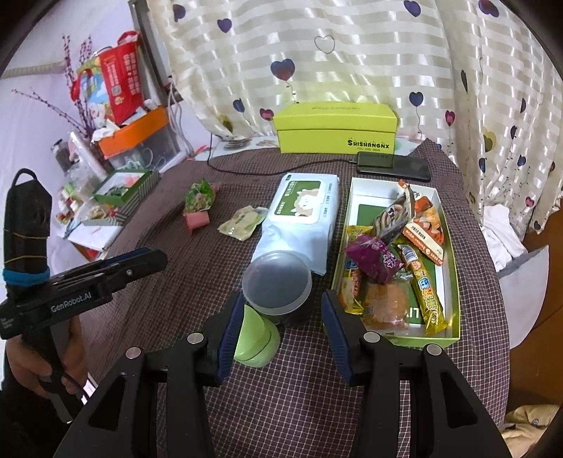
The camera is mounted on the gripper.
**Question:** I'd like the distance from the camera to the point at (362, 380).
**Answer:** 6.2 cm

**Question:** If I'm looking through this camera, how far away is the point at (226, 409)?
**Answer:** 17.6 cm

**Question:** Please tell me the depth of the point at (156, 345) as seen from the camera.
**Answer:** 23.8 cm

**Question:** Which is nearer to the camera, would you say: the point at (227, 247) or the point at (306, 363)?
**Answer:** the point at (306, 363)

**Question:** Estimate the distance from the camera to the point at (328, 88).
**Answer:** 46.0 cm

